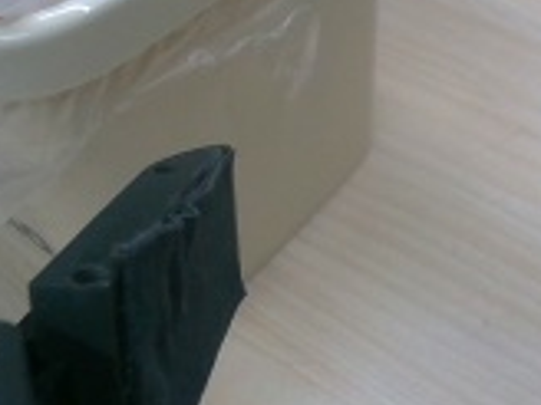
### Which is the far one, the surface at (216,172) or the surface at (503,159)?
Depth comparison of the surface at (216,172) and the surface at (503,159): the farther is the surface at (503,159).

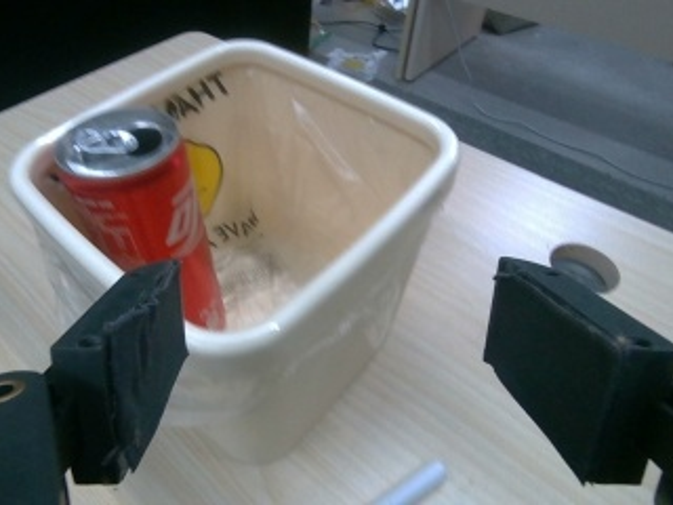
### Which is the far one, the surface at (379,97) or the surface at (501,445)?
Depth comparison of the surface at (379,97) and the surface at (501,445): the farther is the surface at (501,445).

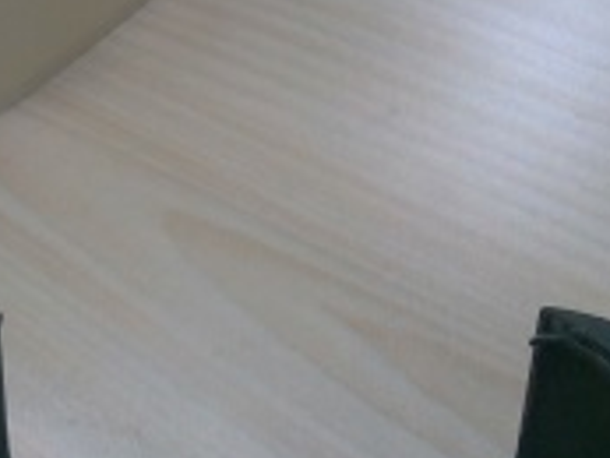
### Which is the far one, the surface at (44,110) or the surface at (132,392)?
Depth comparison of the surface at (44,110) and the surface at (132,392): the farther is the surface at (44,110).

